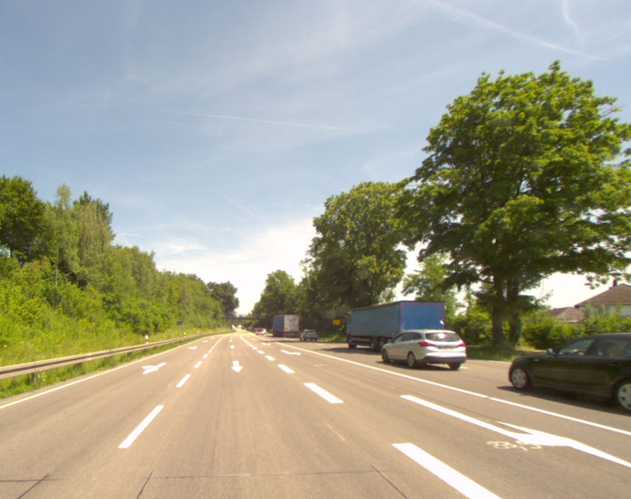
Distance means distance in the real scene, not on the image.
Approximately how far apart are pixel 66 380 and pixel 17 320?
969cm

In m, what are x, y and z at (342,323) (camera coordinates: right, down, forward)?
(3.88, 11.72, 65.55)

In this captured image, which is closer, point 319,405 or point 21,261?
point 319,405

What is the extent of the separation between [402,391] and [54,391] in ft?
31.2

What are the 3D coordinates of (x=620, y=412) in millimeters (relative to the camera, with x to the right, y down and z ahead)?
(5620, 3164, 8626)

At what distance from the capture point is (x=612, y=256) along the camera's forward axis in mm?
26534

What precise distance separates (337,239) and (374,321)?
20.2m

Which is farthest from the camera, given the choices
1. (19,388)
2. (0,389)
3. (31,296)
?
(31,296)

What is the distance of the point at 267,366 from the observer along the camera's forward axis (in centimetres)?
1677

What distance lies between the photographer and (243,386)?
436 inches

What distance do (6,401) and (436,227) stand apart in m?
24.8

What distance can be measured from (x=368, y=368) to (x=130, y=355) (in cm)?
1337

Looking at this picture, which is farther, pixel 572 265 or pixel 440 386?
pixel 572 265

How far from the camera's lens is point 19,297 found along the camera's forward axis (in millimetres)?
22481

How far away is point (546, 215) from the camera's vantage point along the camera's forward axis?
2498 cm

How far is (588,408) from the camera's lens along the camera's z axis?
8.92 metres

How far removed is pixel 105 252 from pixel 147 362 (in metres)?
29.3

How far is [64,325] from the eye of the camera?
2492 cm

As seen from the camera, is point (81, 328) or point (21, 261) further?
point (21, 261)

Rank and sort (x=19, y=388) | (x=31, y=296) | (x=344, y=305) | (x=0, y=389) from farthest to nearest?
(x=344, y=305)
(x=31, y=296)
(x=19, y=388)
(x=0, y=389)

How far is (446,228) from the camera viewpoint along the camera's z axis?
2737cm

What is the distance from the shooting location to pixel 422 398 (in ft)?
30.8

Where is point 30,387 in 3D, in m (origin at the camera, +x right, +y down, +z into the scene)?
(-8.16, 3.78, 9.73)
